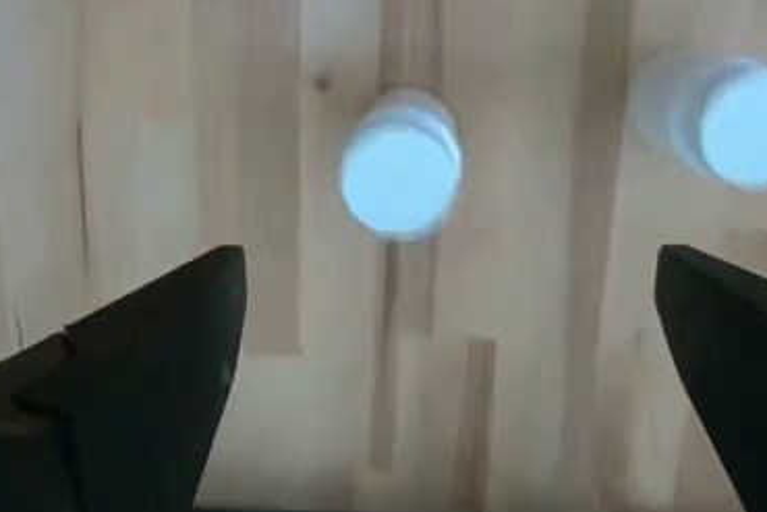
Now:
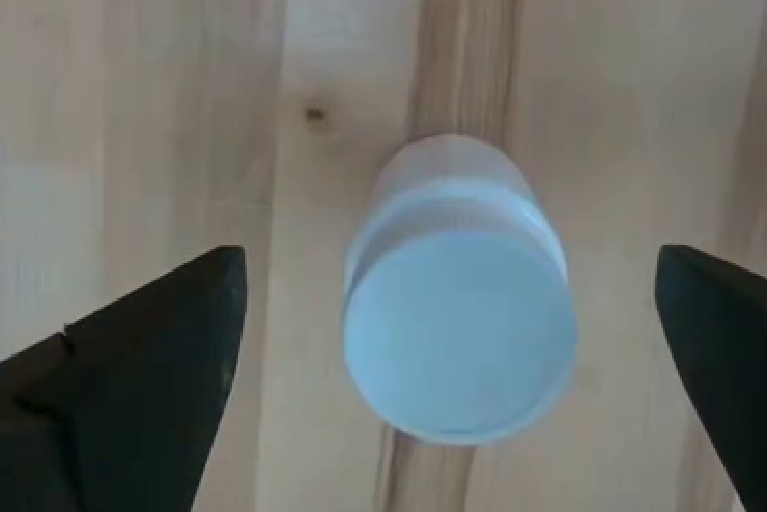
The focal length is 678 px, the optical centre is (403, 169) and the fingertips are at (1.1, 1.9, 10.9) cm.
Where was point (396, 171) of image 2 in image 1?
[371, 110]
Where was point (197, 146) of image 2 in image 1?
[252, 108]
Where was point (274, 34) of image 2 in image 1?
[295, 39]
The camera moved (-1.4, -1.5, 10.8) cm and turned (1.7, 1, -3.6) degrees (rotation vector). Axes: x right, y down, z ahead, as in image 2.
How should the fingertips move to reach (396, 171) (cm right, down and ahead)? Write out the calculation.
Match in image 1: (371, 110)
Lens distortion: small
Corrected for the turn = (371, 110) rotated by (-1.7, -1, 3.6) degrees = (362, 128)
Shift in y = 128 - 171 = -43 px
Pixels from centre = 128 - 169 = -41 px
Depth = (focal length * move down - pixels from centre * move ahead) / shift = (678 * (-1.5) - (-41) * 10.8) / (-43) = (-1017 - (-442.8)) / (-43) = -574.2 / (-43) = 13.4 cm
Right of the camera = (x - centre x) * depth / focal length = (396 - 403) * 13.4 / 678 = -0.1 cm
Down from the camera = (y - centre y) * depth / focal length = (171 - 169) * 13.4 / 678 = 0.0 cm
From the fingertips = (right, down, depth) - fingertips = (-0.1, 0.0, 13.4) - (1.1, 1.9, 10.9) = (-1.2, -1.9, 2.5) cm
Is that point where the fingertips would close? no
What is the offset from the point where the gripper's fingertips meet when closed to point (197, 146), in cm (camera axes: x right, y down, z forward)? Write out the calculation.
Match in image 1: (252, 108)
Lens distortion: small
Corrected for the turn = (252, 108) rotated by (-1.7, -1, 3.6) degrees = (243, 118)
Shift in x = 243 - 197 = 46 px
Pixels from centre = 243 - 403 = -160 px
Depth = (focal length * move right - pixels from centre * move ahead) / shift = (678 * (-1.4) - (-160) * 10.8) / 46 = (-949.2 - (-1728)) / 46 = 778.8 / 46 = 16.9 cm
Right of the camera = (x - centre x) * depth / focal length = (197 - 403) * 16.9 / 678 = -5.1 cm
Down from the camera = (y - centre y) * depth / focal length = (146 - 169) * 16.9 / 678 = -0.6 cm
From the fingertips = (right, down, depth) - fingertips = (-5.1, -0.6, 16.9) - (1.1, 1.9, 10.9) = (-6.2, -2.5, 6.0) cm
Is that point where the fingertips would close? no
